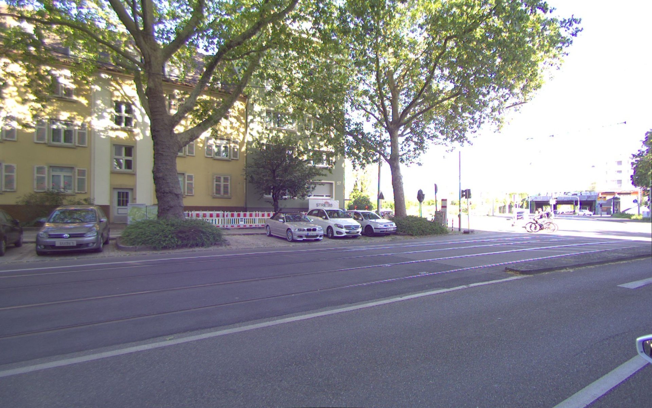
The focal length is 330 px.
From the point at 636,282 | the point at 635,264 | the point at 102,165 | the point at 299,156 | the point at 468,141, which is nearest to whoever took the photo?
the point at 636,282

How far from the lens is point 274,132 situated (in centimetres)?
2894

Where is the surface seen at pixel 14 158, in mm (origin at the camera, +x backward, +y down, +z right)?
(-20246, -2753, -19049)

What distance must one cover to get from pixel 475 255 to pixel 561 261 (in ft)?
6.95

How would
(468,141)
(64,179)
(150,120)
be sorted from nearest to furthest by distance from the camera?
(150,120) < (64,179) < (468,141)

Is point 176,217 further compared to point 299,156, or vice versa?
point 299,156

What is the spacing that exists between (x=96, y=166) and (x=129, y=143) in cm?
250

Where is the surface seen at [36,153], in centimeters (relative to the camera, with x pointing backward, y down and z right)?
(-2082, -314, -1818)

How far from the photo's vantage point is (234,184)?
90.5 feet

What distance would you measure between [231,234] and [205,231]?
3.55 metres

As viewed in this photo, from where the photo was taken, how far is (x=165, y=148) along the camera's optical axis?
1405cm

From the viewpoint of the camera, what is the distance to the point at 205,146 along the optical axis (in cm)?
2630

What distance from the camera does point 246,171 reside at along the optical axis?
23.2 meters

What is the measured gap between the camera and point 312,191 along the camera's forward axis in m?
31.4

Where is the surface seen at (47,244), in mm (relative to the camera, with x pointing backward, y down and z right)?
(-10503, 1157, -8829)

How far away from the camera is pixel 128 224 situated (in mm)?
13715

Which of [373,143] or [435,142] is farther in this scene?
[435,142]

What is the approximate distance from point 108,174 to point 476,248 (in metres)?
23.2

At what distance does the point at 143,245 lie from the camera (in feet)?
40.2

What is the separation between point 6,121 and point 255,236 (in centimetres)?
1705

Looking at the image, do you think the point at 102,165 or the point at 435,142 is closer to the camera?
the point at 102,165

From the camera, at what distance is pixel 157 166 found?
1392cm

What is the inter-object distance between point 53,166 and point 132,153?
14.7 ft
